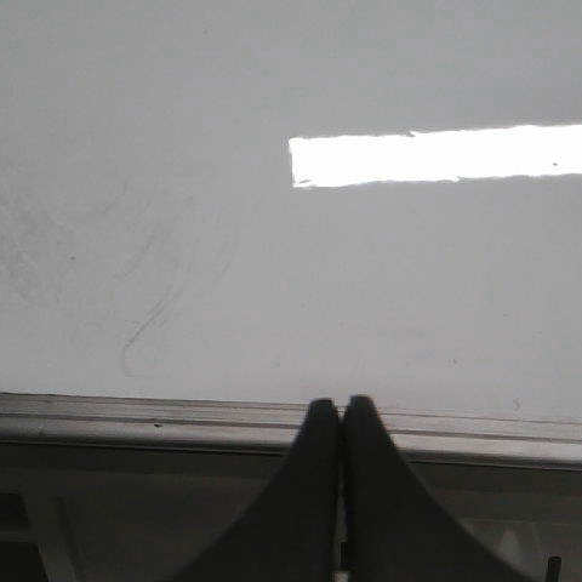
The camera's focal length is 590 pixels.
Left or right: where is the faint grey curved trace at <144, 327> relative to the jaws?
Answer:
My answer: left.
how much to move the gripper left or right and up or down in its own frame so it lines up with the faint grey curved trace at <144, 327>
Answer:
The gripper should go 9.5 centimeters left and 5.4 centimeters down.
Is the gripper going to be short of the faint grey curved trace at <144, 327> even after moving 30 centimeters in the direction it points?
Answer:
No.
